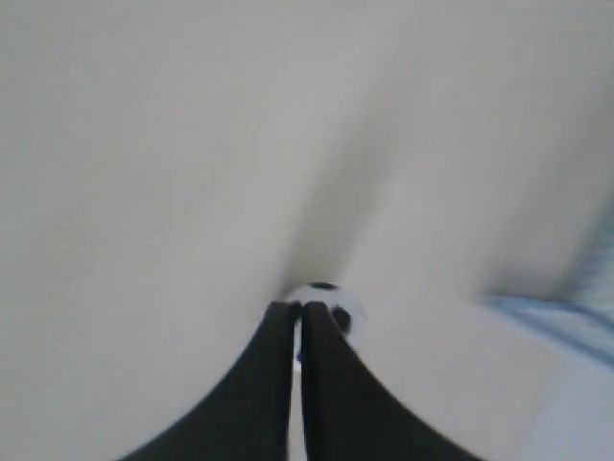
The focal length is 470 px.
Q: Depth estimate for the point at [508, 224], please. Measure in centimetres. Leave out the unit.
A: 25.5
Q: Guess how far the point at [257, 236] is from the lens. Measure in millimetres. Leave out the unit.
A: 181
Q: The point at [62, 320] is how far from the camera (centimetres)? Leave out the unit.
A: 15.4
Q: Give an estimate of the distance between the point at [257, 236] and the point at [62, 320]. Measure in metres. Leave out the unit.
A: 0.070
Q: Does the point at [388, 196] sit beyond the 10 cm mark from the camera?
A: yes
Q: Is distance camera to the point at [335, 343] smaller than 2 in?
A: no
